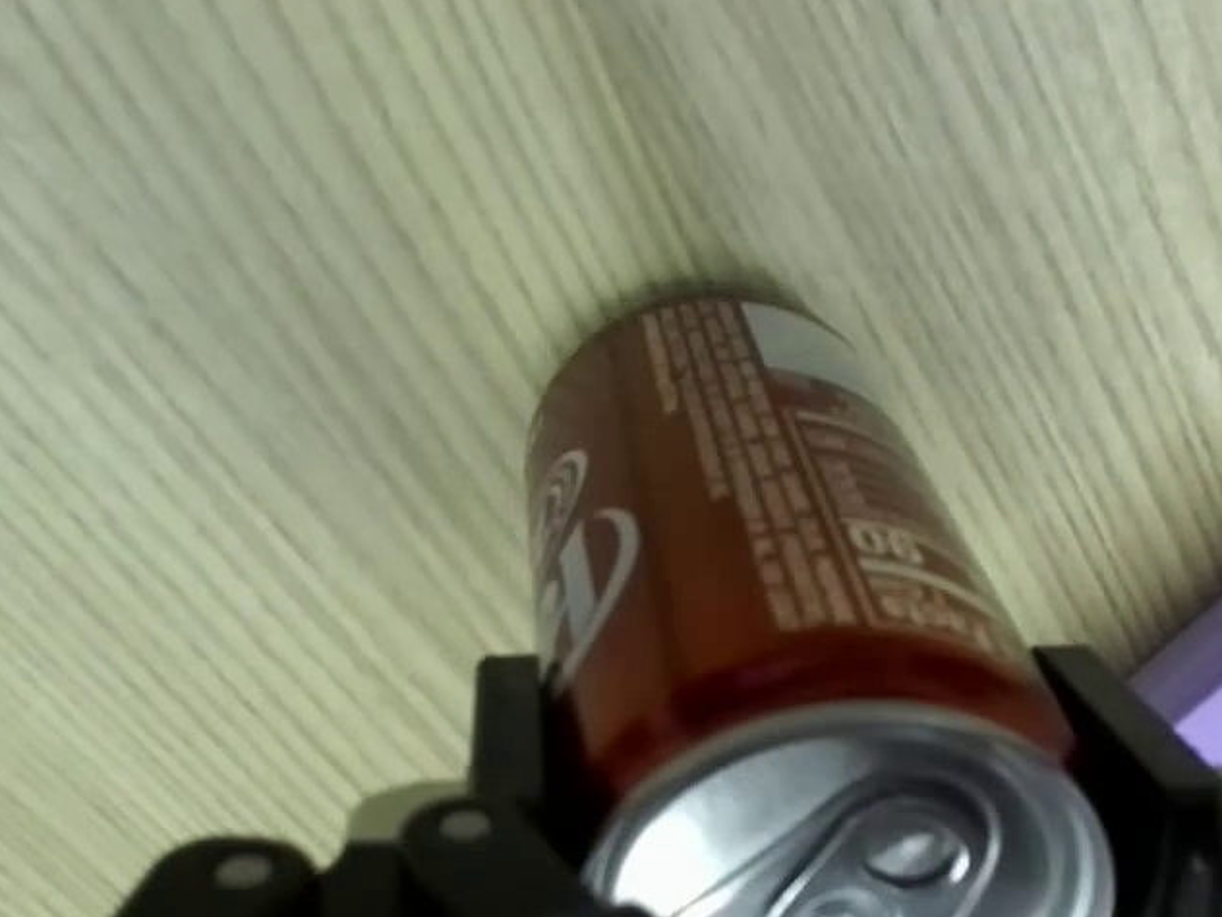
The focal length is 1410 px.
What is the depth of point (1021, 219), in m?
0.213
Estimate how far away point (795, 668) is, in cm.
13.5
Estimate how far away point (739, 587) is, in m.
0.146
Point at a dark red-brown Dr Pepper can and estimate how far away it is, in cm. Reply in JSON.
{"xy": [855, 844], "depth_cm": 13.8}
